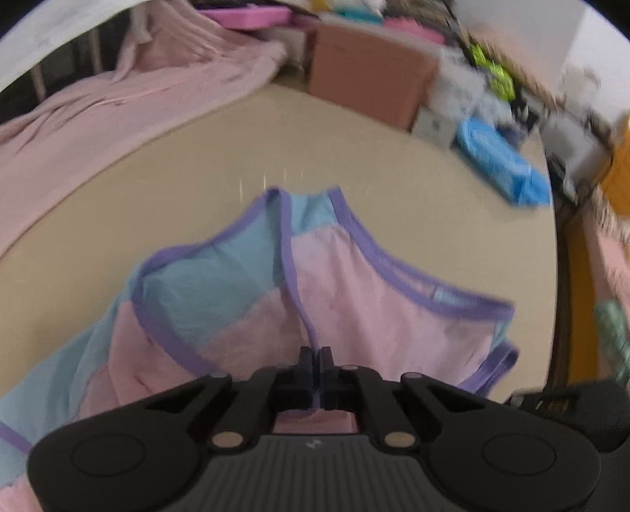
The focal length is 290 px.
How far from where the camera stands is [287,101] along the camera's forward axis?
37.6 centimetres

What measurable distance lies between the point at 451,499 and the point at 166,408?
0.076m

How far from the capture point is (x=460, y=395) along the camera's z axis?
7.6 centimetres

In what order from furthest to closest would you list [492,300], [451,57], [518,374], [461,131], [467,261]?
[461,131], [451,57], [467,261], [492,300], [518,374]

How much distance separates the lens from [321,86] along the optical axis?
0.385 metres

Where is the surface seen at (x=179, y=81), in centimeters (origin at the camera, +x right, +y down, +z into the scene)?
(-22.7, -34.3, 36.7)

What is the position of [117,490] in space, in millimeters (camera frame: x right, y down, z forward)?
(-37, 39, 35)

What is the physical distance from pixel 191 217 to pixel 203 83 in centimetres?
30.8

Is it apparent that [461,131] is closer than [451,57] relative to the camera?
No

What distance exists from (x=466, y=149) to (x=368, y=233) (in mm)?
276

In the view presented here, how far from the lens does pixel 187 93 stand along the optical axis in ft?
1.142

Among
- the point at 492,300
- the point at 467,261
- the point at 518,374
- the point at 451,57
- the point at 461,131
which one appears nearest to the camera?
the point at 518,374

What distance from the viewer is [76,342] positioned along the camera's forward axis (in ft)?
0.470

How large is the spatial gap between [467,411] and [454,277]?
7.31 inches

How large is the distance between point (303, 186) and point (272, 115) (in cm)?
16.0

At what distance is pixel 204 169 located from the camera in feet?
0.865

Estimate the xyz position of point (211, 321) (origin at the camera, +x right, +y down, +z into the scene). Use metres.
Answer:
(-0.064, 0.024, 0.173)

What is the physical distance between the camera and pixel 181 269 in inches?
7.40

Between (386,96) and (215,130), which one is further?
(386,96)

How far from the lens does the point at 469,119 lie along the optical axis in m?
0.369

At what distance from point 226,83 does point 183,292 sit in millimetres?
374

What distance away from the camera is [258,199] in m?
0.240

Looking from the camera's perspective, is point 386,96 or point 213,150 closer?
point 213,150
